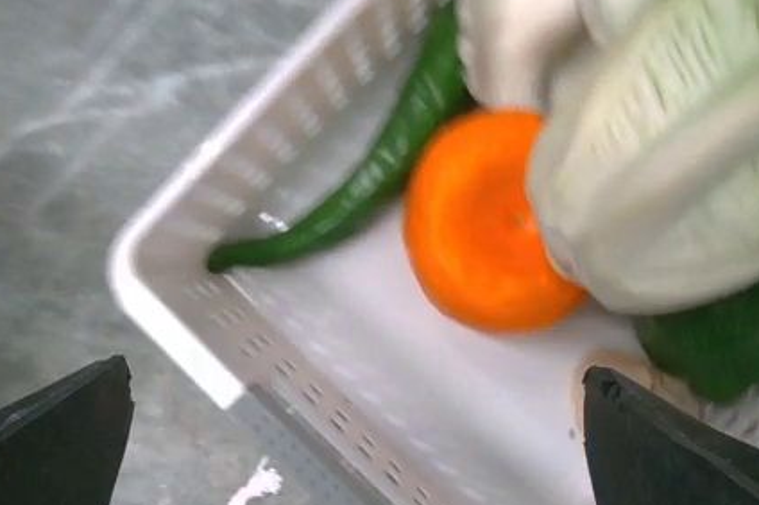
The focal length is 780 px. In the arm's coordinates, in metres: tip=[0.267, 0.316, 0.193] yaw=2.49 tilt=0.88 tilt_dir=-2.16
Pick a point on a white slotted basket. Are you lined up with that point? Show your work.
White slotted basket: at (412, 410)
Going straight down, the gripper lands at: (402, 331)
Error right in the picture ≈ 0.003 m
Error up in the picture ≈ -0.034 m
Picture right, in the arm's axes = (cos(yaw), sin(yaw)) = (cos(2.49), sin(2.49)) = (-0.795, 0.606)
Picture up, in the arm's axes = (-sin(yaw), cos(yaw)) = (-0.606, -0.795)
Move = error right * picture right + error up * picture up = 0.003 * (-0.795, 0.606) + (-0.034) * (-0.606, -0.795) = (0.018, 0.029) m
Goal = tip + move = (0.267, 0.316) + (0.018, 0.029) = (0.285, 0.345) m
Length of the move = sqrt(0.018^2 + 0.029^2) = 0.034 m
Lined up (within 0.02 m)? 0.034 >= 0.02, so no
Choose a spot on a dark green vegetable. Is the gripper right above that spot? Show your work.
Dark green vegetable: at (727, 341)
Going straight down, the gripper lands at: (402, 331)
Error right in the picture ≈ 0.116 m
Error up in the picture ≈ -0.001 m
Picture right, in the arm's axes = (cos(yaw), sin(yaw)) = (cos(2.49), sin(2.49)) = (-0.795, 0.606)
Picture up, in the arm's axes = (-sin(yaw), cos(yaw)) = (-0.606, -0.795)
Move = error right * picture right + error up * picture up = 0.116 * (-0.795, 0.606) + (-0.001) * (-0.606, -0.795) = (-0.092, 0.071) m
Goal = tip + move = (0.267, 0.316) + (-0.092, 0.071) = (0.175, 0.387) m
Length of the move = sqrt((-0.092)^2 + 0.071^2) = 0.116 m
Lined up (within 0.02 m)? 0.116 >= 0.02, so no
